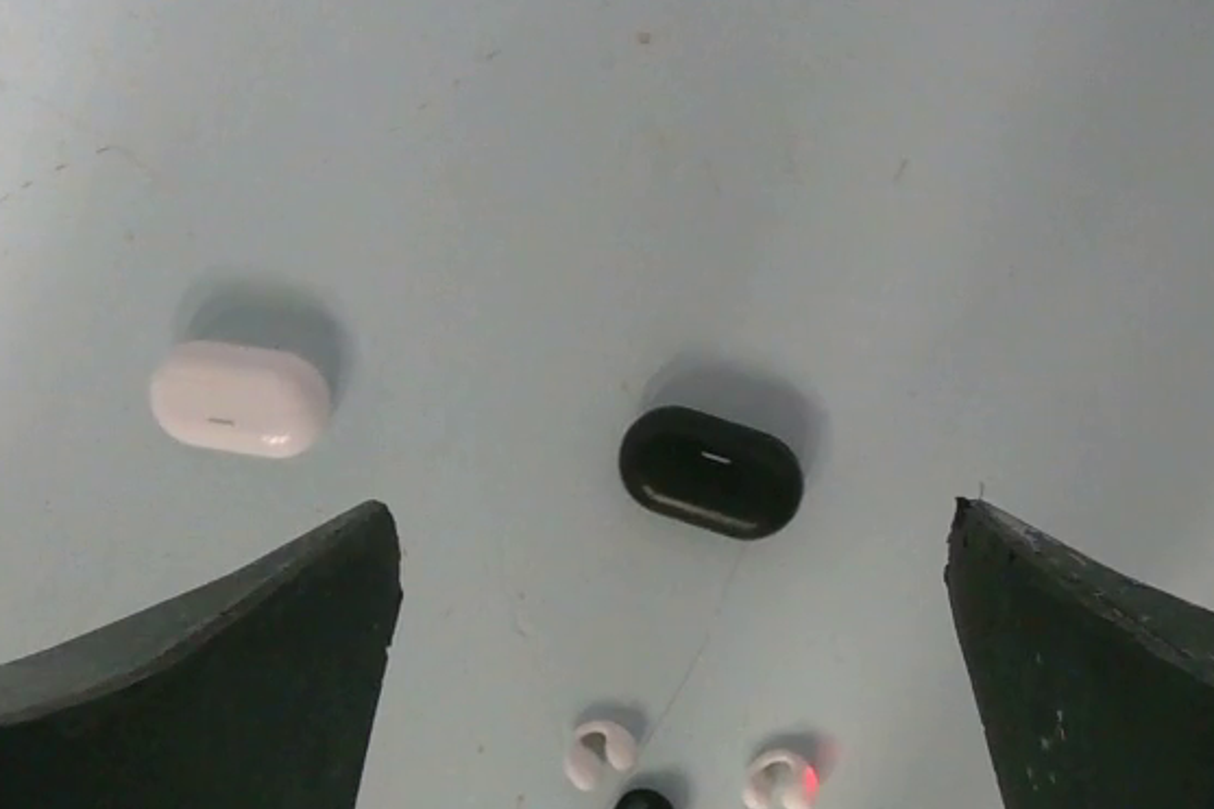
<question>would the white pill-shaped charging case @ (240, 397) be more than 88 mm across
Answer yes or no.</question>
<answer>No</answer>
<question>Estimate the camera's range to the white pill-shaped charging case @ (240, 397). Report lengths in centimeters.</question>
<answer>35.3 cm.</answer>
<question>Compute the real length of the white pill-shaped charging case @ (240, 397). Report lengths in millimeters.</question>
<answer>Maybe 66 mm.</answer>
